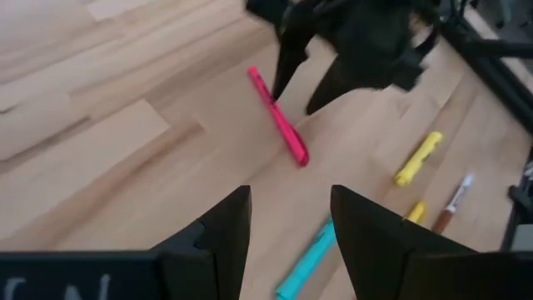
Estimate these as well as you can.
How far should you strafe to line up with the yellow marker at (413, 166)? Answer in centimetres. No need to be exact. 19 cm right, roughly.
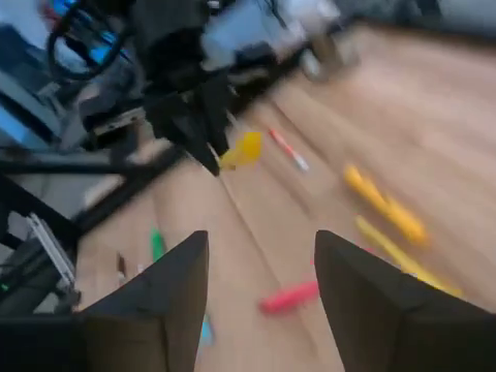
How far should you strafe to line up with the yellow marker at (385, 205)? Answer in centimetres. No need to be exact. 15 cm right, roughly.
